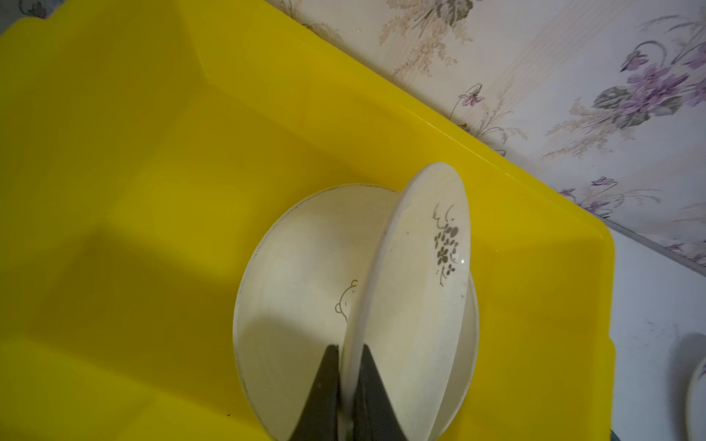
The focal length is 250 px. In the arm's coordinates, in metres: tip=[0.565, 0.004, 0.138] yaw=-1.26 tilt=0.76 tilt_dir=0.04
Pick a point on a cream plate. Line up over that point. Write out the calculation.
Cream plate: at (420, 275)
Going straight down, the gripper lands at: (312, 324)
Offset right in the picture: about 0.060 m
Offset up in the picture: about 0.032 m
Picture right, in the arm's axes = (cos(yaw), sin(yaw)) = (cos(-1.26), sin(-1.26)) = (0.306, -0.952)
Picture up, in the arm's axes = (-sin(yaw), cos(yaw)) = (0.952, 0.306)
Move = offset right * picture right + offset up * picture up = 0.060 * (0.306, -0.952) + 0.032 * (0.952, 0.306) = (0.049, -0.047) m
Target = tip + move = (0.565, 0.004) + (0.049, -0.047) = (0.614, -0.043) m
Distance to move = sqrt(0.049^2 + (-0.047)^2) = 0.068 m
Already lined up (within 0.02 m)? 0.068 >= 0.02, so no
